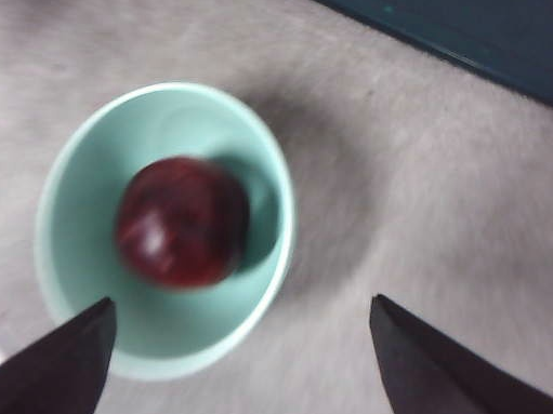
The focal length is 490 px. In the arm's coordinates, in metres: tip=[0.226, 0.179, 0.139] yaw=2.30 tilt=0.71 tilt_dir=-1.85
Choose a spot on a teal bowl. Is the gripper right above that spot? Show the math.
Teal bowl: pixel (173, 332)
Spot straight below the gripper: (343, 308)
Gap right in the image ~ -0.068 m
Gap up in the image ~ -0.012 m
Image right, in the arm's axes = (cos(yaw), sin(yaw)) = (cos(2.30), sin(2.30)) = (-0.666, 0.746)
Image up, in the arm's axes = (-sin(yaw), cos(yaw)) = (-0.746, -0.666)
Move = gap right * image right + gap up * image up = -0.068 * (-0.666, 0.746) + (-0.012) * (-0.746, -0.666) = (0.054, -0.043) m
Goal = tip + move = (0.226, 0.179) + (0.054, -0.043) = (0.280, 0.136) m
Distance to move = sqrt(0.054**2 + (-0.043)**2) = 0.069 m
Lined up (within 0.02 m)? 0.069 >= 0.02, so no
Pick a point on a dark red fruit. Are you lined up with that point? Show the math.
Dark red fruit: pixel (183, 217)
Spot straight below the gripper: (343, 308)
Gap right in the image ~ -0.052 m
Gap up in the image ~ 0.036 m
Image right, in the arm's axes = (cos(yaw), sin(yaw)) = (cos(2.30), sin(2.30)) = (-0.666, 0.746)
Image up, in the arm's axes = (-sin(yaw), cos(yaw)) = (-0.746, -0.666)
Move = gap right * image right + gap up * image up = -0.052 * (-0.666, 0.746) + 0.036 * (-0.746, -0.666) = (0.008, -0.063) m
Goal = tip + move = (0.226, 0.179) + (0.008, -0.063) = (0.234, 0.116) m
Distance to move = sqrt(0.008**2 + (-0.063)**2) = 0.064 m
Lined up (within 0.02 m)? 0.064 >= 0.02, so no
